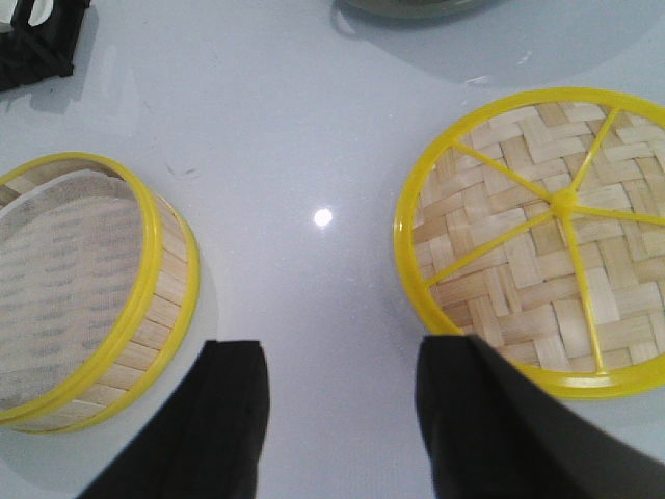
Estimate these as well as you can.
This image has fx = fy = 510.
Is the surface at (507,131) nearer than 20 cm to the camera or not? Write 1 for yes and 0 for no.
0
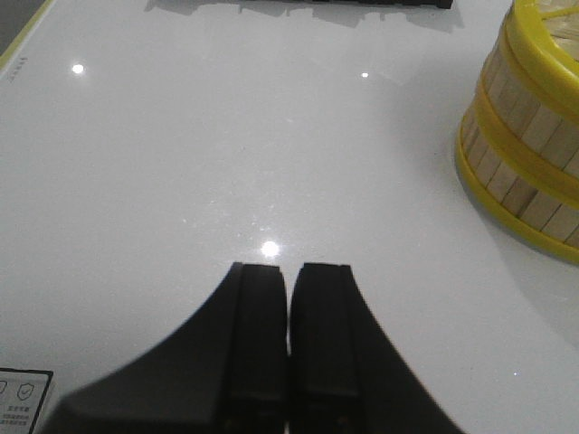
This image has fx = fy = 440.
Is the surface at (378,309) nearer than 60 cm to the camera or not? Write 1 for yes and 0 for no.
1
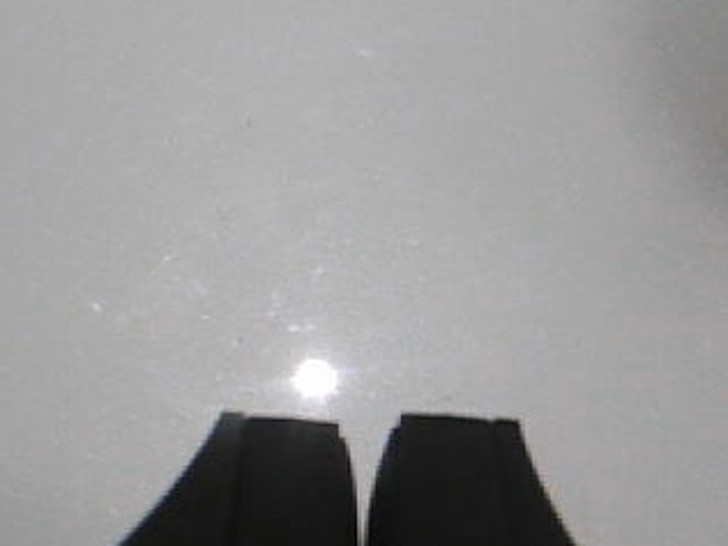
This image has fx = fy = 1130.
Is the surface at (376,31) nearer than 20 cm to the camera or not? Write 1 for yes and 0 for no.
0
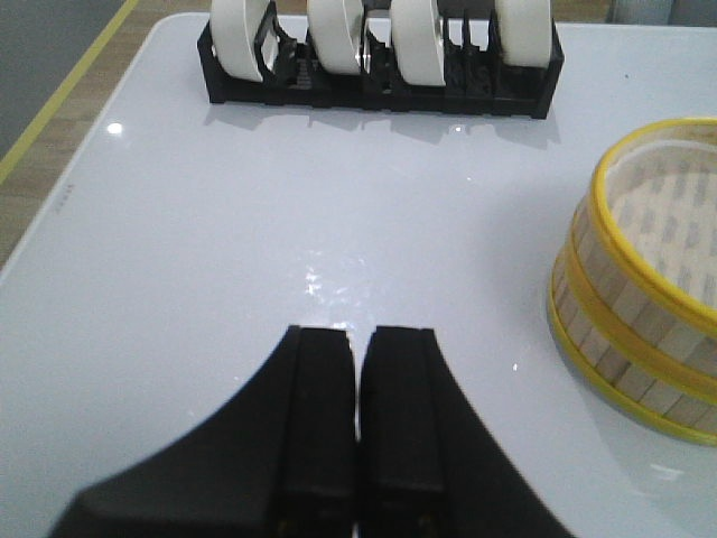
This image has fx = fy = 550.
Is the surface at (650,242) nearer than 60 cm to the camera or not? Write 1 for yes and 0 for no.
1
